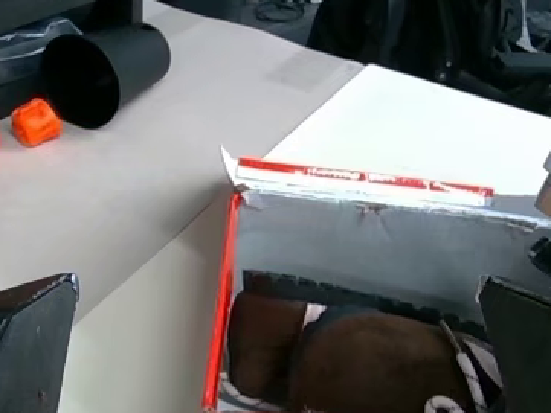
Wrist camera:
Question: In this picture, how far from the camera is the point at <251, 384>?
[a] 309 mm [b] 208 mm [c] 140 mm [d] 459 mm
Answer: a

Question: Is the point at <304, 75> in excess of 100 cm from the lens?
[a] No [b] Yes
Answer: a

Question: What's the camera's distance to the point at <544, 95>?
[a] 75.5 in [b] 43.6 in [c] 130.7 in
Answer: b

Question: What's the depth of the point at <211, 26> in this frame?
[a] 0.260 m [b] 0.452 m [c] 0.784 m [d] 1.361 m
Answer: c

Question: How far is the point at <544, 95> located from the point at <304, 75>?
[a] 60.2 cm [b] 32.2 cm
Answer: a

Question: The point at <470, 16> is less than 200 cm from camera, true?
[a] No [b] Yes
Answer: b

